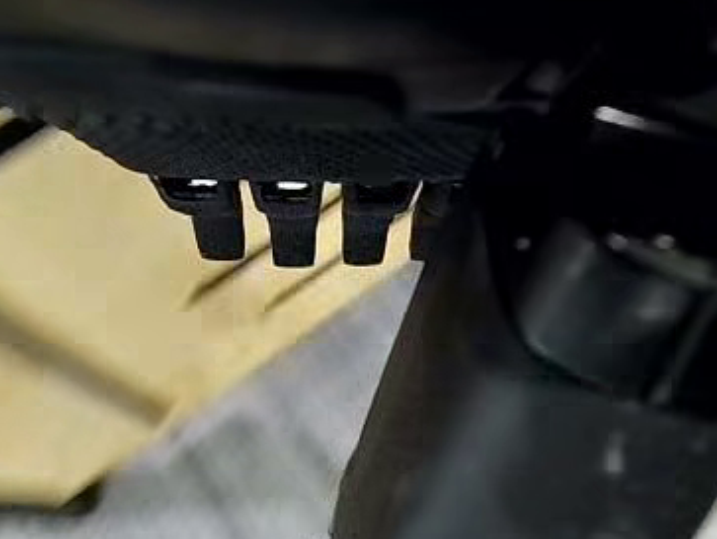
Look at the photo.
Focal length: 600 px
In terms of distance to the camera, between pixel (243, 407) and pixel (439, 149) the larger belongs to pixel (243, 407).
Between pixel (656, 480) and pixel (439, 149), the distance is 0.04 m.
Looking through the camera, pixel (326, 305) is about 0.54 m away.
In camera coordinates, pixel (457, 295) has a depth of 0.05 m.
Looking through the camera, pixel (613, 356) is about 0.04 m away.
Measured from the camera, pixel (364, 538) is 0.06 m away.
